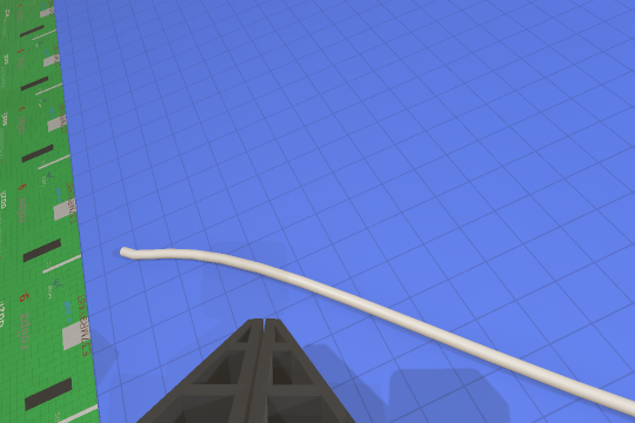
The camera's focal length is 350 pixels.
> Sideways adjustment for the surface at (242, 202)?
2.2 cm to the left.
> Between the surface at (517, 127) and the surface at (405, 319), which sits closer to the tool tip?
The surface at (405, 319).
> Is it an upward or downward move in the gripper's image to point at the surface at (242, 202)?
Up.
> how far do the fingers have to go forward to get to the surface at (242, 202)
10.8 cm.
